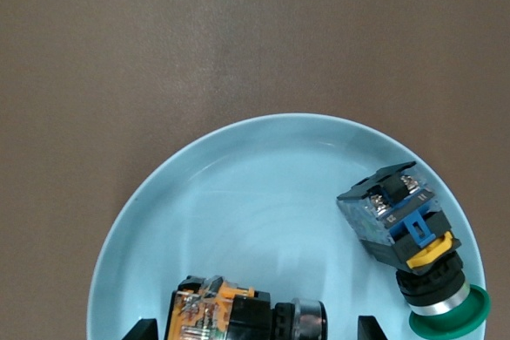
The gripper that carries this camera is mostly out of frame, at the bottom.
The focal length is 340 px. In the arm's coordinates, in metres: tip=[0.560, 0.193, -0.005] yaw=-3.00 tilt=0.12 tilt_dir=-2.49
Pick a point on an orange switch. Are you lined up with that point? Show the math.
Orange switch: pixel (248, 339)
Spot straight below the gripper: (260, 324)
Error right in the image ≈ -0.005 m
Error up in the image ≈ 0.006 m (measured parallel to the ground, though from here the point appears below the landing spot)
Image right, in the arm's axes = (cos(yaw), sin(yaw)) = (cos(-3.00), sin(-3.00)) = (-0.990, -0.141)
Image up, in the arm's axes = (-sin(yaw), cos(yaw)) = (0.141, -0.990)
Move = error right × image right + error up × image up = -0.005 × (-0.990, -0.141) + 0.006 × (0.141, -0.990) = (0.006, -0.005) m
Target = tip + move = (0.560, 0.193) + (0.006, -0.005) = (0.566, 0.188) m
Distance to move = √(0.006² + (-0.005)²) = 0.008 m
Lined up (within 0.02 m)? 0.008 < 0.02, so yes
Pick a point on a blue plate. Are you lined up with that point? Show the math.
Blue plate: pixel (261, 158)
Spot straight below the gripper: (260, 324)
Error right in the image ≈ 0.004 m
Error up in the image ≈ 0.081 m
Image right, in the arm's axes = (cos(yaw), sin(yaw)) = (cos(-3.00), sin(-3.00)) = (-0.990, -0.141)
Image up, in the arm's axes = (-sin(yaw), cos(yaw)) = (0.141, -0.990)
Move = error right × image right + error up × image up = 0.004 × (-0.990, -0.141) + 0.081 × (0.141, -0.990) = (0.007, -0.081) m
Target = tip + move = (0.560, 0.193) + (0.007, -0.081) = (0.567, 0.112) m
Distance to move = √(0.007² + (-0.081)²) = 0.081 m
Lined up (within 0.02 m)? 0.081 ≥ 0.02, so no
